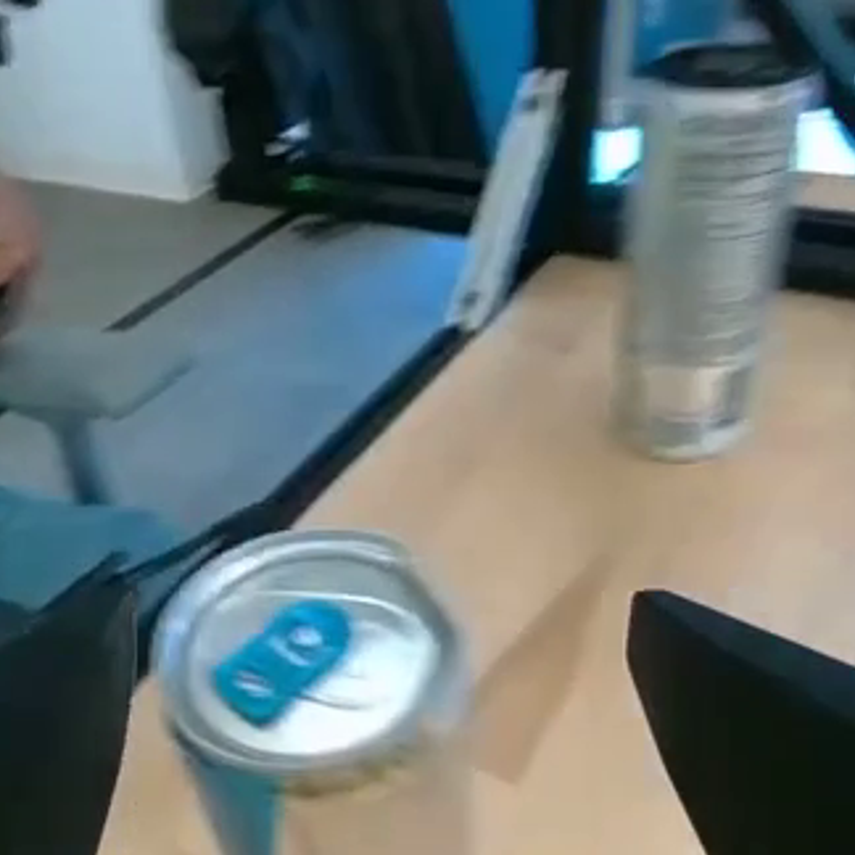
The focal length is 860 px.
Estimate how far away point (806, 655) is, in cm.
8.4
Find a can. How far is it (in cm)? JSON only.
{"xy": [312, 713], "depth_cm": 13.6}
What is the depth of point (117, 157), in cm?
277.8
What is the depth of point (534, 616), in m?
0.315
